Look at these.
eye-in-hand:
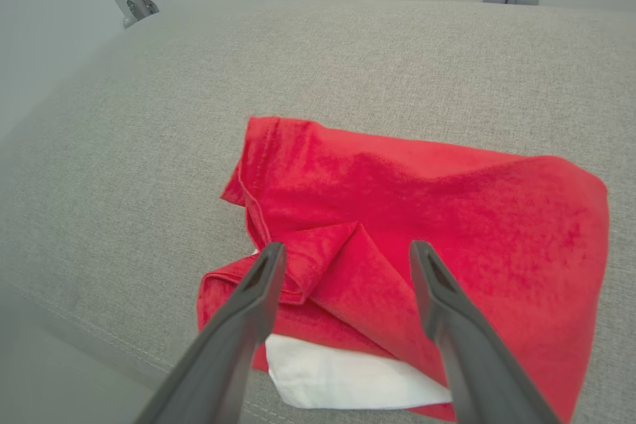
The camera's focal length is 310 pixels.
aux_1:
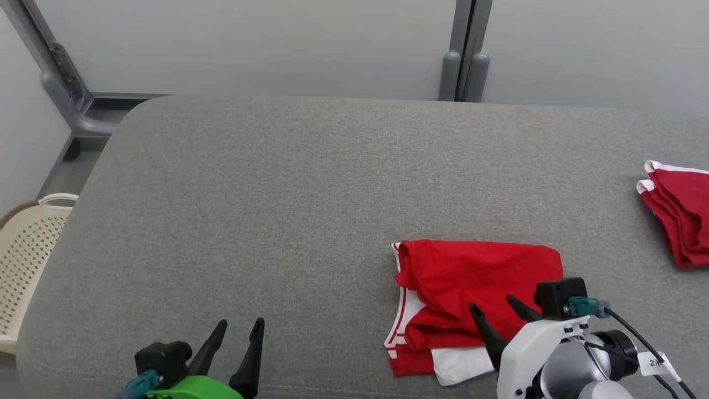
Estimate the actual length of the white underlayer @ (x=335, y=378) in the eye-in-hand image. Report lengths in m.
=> 0.099m
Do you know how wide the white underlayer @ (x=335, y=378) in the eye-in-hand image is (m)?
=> 0.031m
